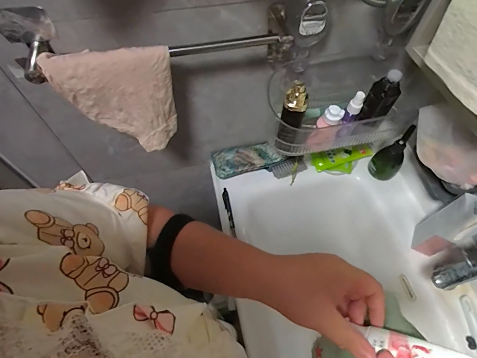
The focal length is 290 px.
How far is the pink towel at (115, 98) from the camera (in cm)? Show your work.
Edges: (37, 63), (170, 63)
Physical size ≈ 21.9 cm
Size in the image = 170 − 37 = 133 px
Depth = focal length × physical size / size in the image = 290 × 21.9 / 133 = 47.8 cm
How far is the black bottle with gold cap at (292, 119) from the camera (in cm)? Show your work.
Edges: (302, 82), (281, 150)
Physical size ≈ 12.8 cm
Size in the image = √((302 − 281)² + (150 − 82)²) = 71 px
Depth = focal length × physical size / size in the image = 290 × 12.8 / 71 = 52.3 cm
